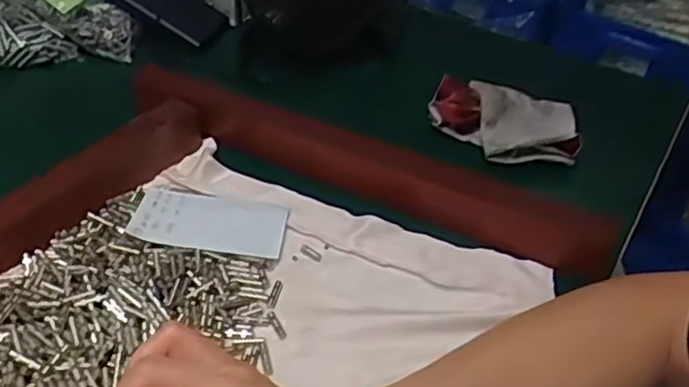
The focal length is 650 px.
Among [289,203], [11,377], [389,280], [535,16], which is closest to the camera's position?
[11,377]

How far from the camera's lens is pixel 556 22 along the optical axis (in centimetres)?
110.7

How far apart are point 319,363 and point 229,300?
72mm

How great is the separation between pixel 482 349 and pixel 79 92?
17.51 inches

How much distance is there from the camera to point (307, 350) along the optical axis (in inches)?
15.40

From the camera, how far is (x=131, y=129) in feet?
1.58

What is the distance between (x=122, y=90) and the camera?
609mm

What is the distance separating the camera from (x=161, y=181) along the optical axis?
0.49m

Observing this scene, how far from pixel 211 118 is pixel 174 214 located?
3.57 inches

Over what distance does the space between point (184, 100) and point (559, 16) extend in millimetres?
807

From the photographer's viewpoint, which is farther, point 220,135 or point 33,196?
point 220,135

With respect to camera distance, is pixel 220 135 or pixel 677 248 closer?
pixel 220 135

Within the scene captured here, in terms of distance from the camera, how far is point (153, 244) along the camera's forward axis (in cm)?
43.7

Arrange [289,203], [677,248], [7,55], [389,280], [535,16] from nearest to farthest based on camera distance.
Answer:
[389,280], [289,203], [7,55], [535,16], [677,248]

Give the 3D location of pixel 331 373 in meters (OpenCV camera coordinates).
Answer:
(-0.008, 0.106, 0.382)

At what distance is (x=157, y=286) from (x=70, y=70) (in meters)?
0.30

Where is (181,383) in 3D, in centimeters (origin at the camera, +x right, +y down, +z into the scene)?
(-7.0, 8.2, 28.0)

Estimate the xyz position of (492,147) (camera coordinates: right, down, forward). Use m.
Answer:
(0.114, -0.035, 0.500)

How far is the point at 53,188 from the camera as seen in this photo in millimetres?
449

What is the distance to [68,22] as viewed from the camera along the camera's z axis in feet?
2.01

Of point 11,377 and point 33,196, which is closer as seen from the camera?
point 11,377

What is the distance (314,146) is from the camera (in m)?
0.47

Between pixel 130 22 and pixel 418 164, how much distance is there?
1.124ft
